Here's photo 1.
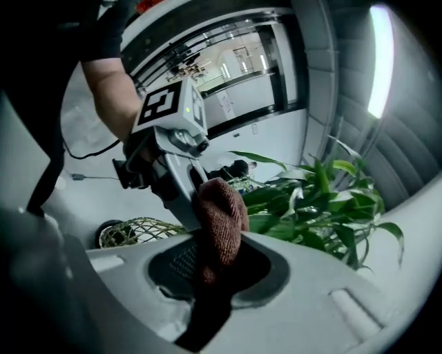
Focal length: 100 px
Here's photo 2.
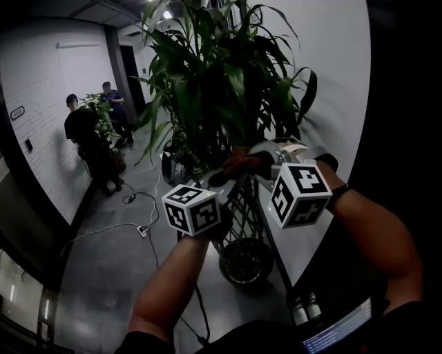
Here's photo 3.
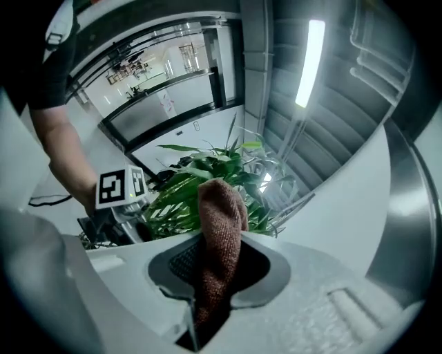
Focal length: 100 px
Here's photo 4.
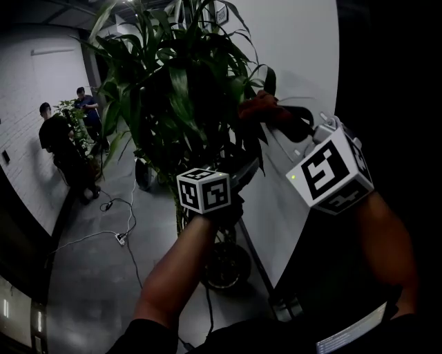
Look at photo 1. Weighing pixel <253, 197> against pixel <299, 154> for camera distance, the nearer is pixel <253, 197>.
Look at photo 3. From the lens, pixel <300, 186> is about 228.3 cm away.
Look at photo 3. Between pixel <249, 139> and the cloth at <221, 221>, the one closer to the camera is the cloth at <221, 221>.
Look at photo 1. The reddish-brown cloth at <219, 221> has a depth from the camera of 8.4 cm.
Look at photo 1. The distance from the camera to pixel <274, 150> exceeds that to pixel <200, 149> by 268.0 cm.
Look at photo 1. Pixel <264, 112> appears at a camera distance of 210.6 cm.
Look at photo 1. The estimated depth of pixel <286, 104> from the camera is 184.5 cm.
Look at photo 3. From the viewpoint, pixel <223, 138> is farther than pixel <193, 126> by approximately 74.9 cm.
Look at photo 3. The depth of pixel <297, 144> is 185.8 cm.
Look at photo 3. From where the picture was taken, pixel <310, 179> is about 189.1 cm away.
